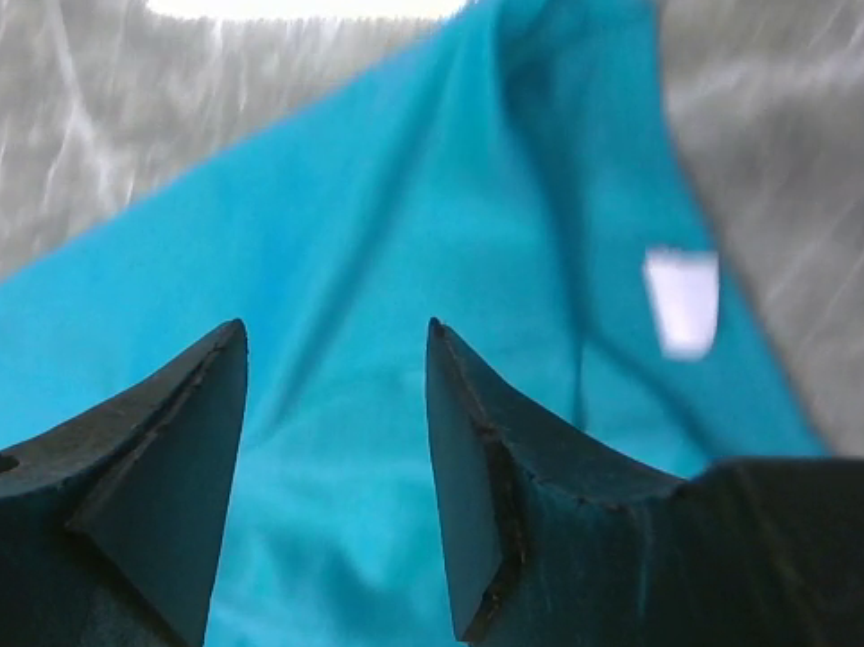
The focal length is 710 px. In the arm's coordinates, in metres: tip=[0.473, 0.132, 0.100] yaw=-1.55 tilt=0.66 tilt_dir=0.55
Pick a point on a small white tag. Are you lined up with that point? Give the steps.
Small white tag: at (680, 280)
Going straight down, the gripper lands at: (433, 241)
Offset right in the image: about 0.070 m
Offset up in the image: about -0.004 m
Image right, in the arm's axes = (cos(yaw), sin(yaw)) = (cos(-1.55), sin(-1.55)) = (0.021, -1.000)
Image up, in the arm's axes = (-sin(yaw), cos(yaw)) = (1.000, 0.021)
Move = offset right * image right + offset up * image up = 0.070 * (0.021, -1.000) + (-0.004) * (1.000, 0.021) = (-0.003, -0.070) m
Target = tip + move = (0.473, 0.132) + (-0.003, -0.070) = (0.470, 0.062) m
Length of the move = sqrt((-0.003)^2 + (-0.070)^2) = 0.070 m
Lined up (within 0.02 m)? 0.070 >= 0.02, so no
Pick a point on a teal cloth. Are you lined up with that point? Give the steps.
Teal cloth: at (490, 183)
Going straight down, the gripper lands at: (433, 241)
Offset right in the image: about 0.016 m
Offset up in the image: about 0.019 m
Image right, in the arm's axes = (cos(yaw), sin(yaw)) = (cos(-1.55), sin(-1.55)) = (0.021, -1.000)
Image up, in the arm's axes = (-sin(yaw), cos(yaw)) = (1.000, 0.021)
Move = offset right * image right + offset up * image up = 0.016 * (0.021, -1.000) + 0.019 * (1.000, 0.021) = (0.019, -0.016) m
Target = tip + move = (0.473, 0.132) + (0.019, -0.016) = (0.492, 0.116) m
Length of the move = sqrt(0.019^2 + (-0.016)^2) = 0.025 m
Lined up (within 0.02 m)? 0.025 >= 0.02, so no
